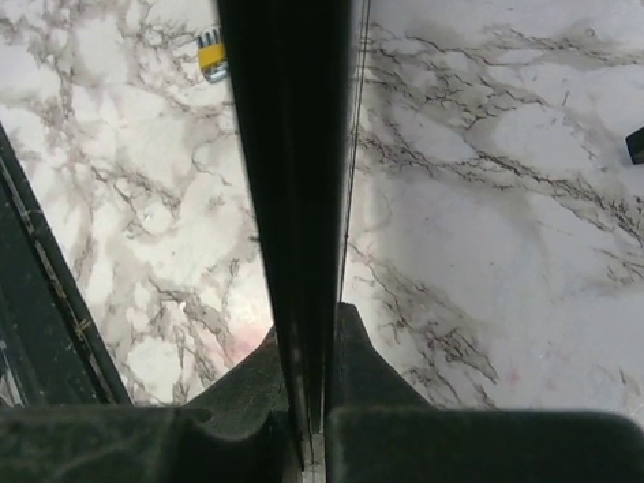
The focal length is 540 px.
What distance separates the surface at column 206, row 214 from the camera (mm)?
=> From the lens, the surface at column 206, row 214 is about 431 millimetres away.
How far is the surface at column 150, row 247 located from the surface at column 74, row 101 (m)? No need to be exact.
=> The actual distance between the surface at column 150, row 247 and the surface at column 74, row 101 is close to 0.22 metres.
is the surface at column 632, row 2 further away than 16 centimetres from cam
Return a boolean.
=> true
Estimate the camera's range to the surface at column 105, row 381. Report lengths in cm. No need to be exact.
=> In this image, the depth of the surface at column 105, row 381 is roughly 42 centimetres.
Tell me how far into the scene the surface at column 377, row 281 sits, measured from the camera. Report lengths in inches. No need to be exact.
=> Looking through the camera, the surface at column 377, row 281 is about 14 inches away.
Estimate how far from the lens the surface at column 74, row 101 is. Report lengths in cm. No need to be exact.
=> Seen from the camera, the surface at column 74, row 101 lies at a depth of 56 centimetres.
